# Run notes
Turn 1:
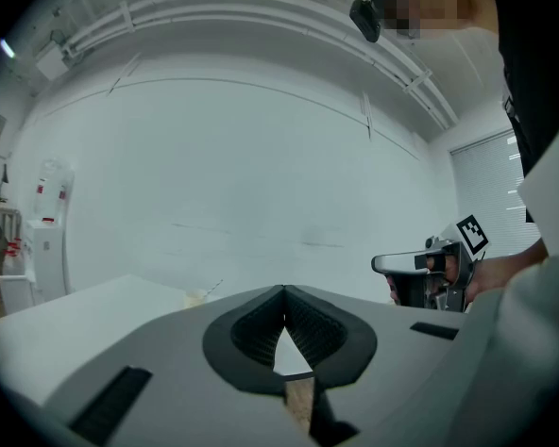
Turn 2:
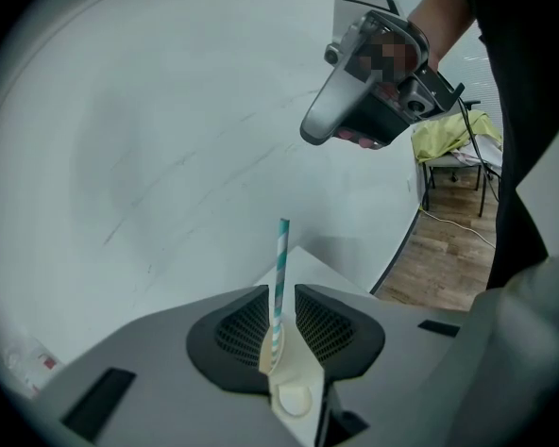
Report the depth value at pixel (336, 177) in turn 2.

45.7 centimeters

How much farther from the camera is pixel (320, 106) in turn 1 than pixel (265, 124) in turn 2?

54.7 centimeters

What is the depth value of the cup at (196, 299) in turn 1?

40.6 centimeters

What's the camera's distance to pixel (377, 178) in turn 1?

97.3 centimeters

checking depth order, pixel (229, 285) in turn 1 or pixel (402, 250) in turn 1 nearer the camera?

pixel (229, 285) in turn 1

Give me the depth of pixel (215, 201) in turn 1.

71.9 centimeters

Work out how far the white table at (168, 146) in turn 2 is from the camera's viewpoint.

25.4 centimeters

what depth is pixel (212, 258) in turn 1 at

70.4 centimeters

